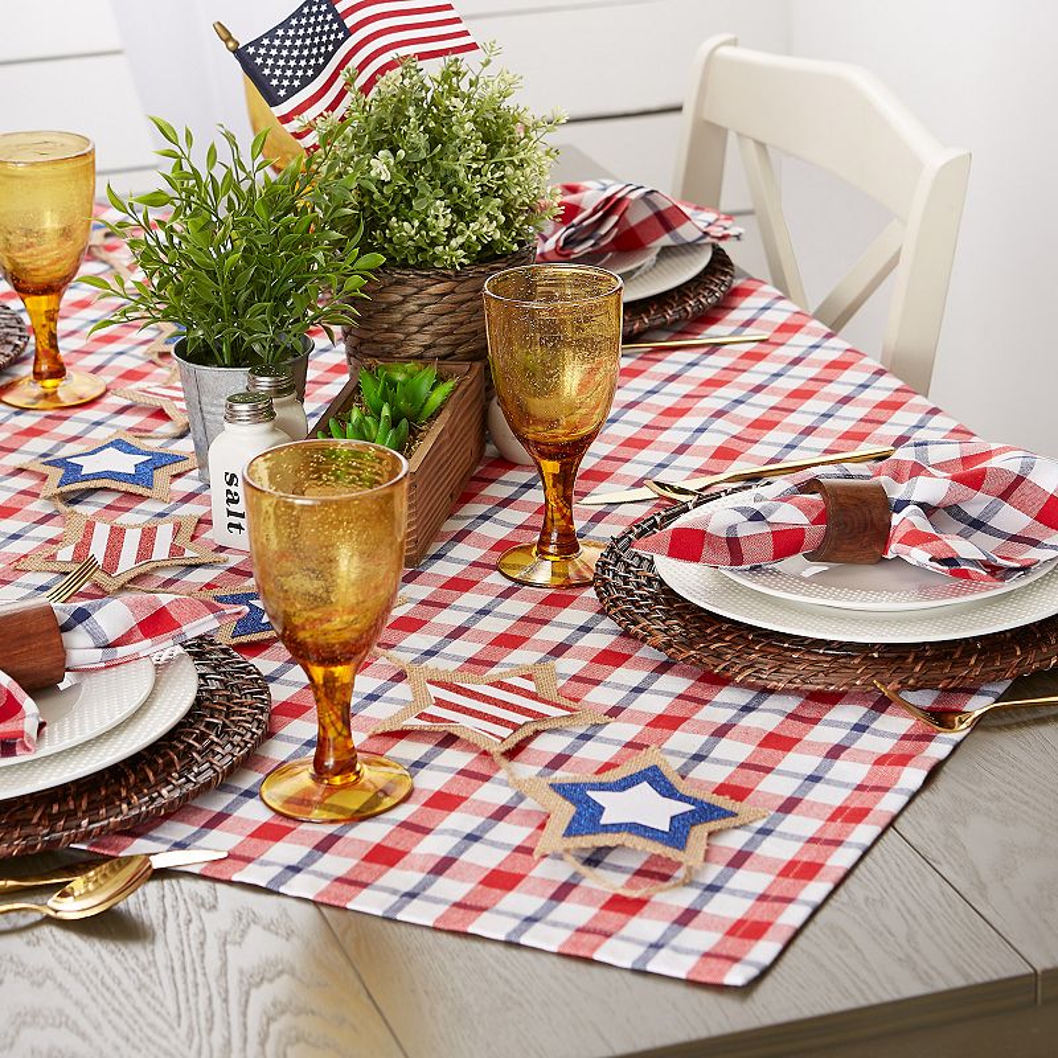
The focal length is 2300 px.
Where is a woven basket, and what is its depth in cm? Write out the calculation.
Location: (426, 314)
Endpoints: (345, 344), (532, 262)
Size in the image = √((532 − 345)² + (344 − 262)²) = 204 px
True size ≈ 11.7 cm
Distance from the camera = focal length × true size / size in the image = 2300 × 11.7 / 204 = 131.9 cm
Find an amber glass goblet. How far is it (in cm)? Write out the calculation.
Location: (329, 605)
Endpoints: (324, 441), (337, 821)
Size in the image = √((337 − 324)² + (821 − 441)²) = 380 px
True size ≈ 16.6 cm
Distance from the camera = focal length × true size / size in the image = 2300 × 16.6 / 380 = 100.5 cm
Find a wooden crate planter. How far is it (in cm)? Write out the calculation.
Location: (435, 451)
Endpoints: (417, 565), (448, 361)
Size in the image = √((448 − 417)² + (565 − 361)²) = 206 px
True size ≈ 11.4 cm
Distance from the camera = focal length × true size / size in the image = 2300 × 11.4 / 206 = 127.3 cm
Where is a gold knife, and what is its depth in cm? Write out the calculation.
Location: (741, 476)
Endpoints: (579, 503), (894, 450)
Size in the image = √((894 − 579)² + (503 − 450)²) = 319 px
True size ≈ 18.1 cm
Distance from the camera = focal length × true size / size in the image = 2300 × 18.1 / 319 = 130.5 cm
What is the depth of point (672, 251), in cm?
160.0
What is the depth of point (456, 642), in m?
1.162
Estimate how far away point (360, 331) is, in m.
1.331
